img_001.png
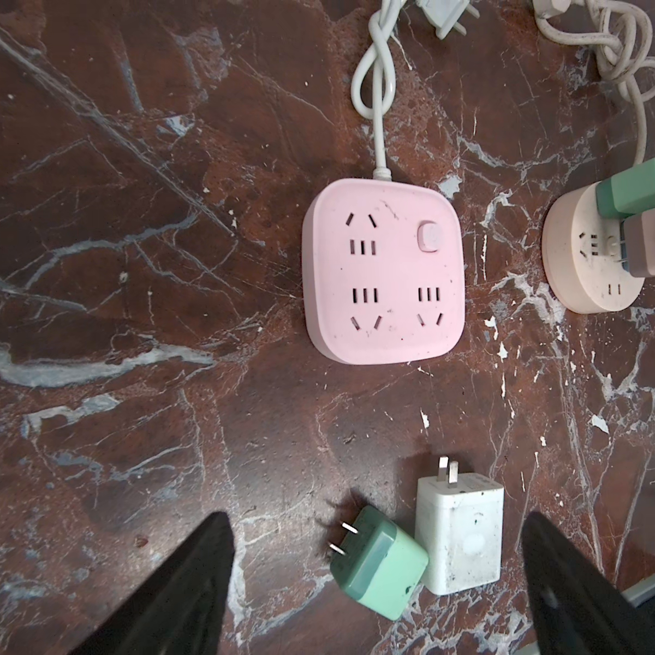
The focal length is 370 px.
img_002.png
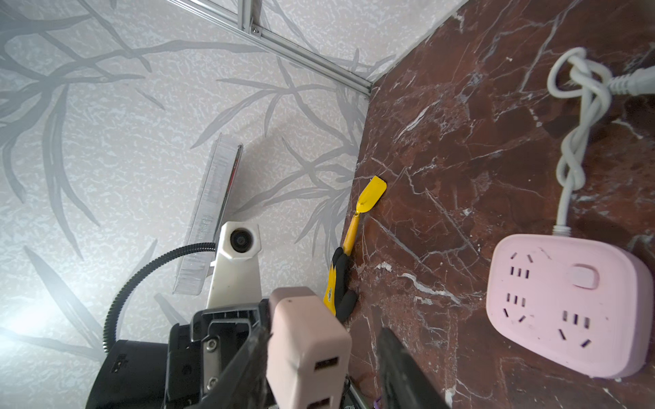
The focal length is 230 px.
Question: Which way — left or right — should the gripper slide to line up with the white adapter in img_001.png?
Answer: Right.

